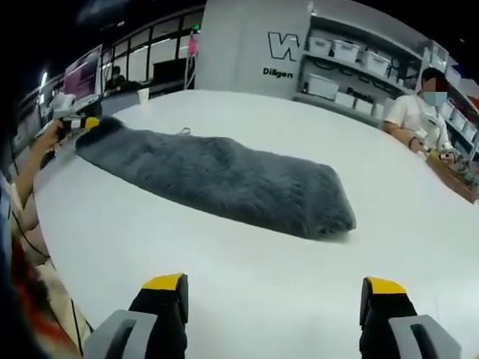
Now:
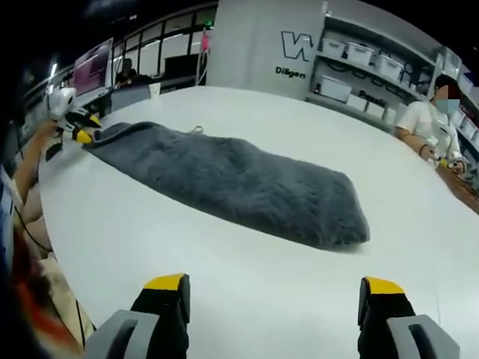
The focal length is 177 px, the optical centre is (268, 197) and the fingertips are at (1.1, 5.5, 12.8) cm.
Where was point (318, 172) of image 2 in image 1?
[302, 165]
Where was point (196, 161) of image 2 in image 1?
[182, 160]
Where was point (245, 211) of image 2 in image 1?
[230, 205]
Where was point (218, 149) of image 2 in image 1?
[203, 148]
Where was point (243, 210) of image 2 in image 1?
[228, 204]
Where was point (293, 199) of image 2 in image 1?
[277, 191]
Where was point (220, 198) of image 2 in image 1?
[205, 193]
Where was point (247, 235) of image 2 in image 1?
[234, 229]
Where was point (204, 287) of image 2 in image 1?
[200, 287]
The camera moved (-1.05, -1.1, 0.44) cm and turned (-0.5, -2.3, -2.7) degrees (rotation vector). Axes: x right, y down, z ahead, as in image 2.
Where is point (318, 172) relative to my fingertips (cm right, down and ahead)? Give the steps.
Match in image 1: (302, 165)
Lens distortion: small
Without the rotation = (302, 165) rotated by (0.5, 2.3, 2.7) degrees = (311, 165)
Shift in x = 311 − 318 = -7 px, too small to triangulate
Estimated depth ≈ 28.6 cm
Right of the camera ≈ 8.4 cm
Down from the camera ≈ -4.2 cm
From the fingertips = (right, down, depth) − fingertips = (8.4, -4.2, 28.6) − (1.1, 5.5, 12.8) = (7.3, -9.7, 15.8) cm
Would the fingertips close on that exact spot? no
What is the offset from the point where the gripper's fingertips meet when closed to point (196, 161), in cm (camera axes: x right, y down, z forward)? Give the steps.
Match in image 1: (182, 160)
Lens distortion: too large to triangulate
Estimated depth ≈ 26.0 cm
Right of the camera ≈ -11.4 cm
Down from the camera ≈ -5.7 cm
From the fingertips = (right, down, depth) − fingertips = (-11.4, -5.7, 26.0) − (1.1, 5.5, 12.8) = (-12.5, -11.2, 13.2) cm
Would the fingertips close on that exact spot? no
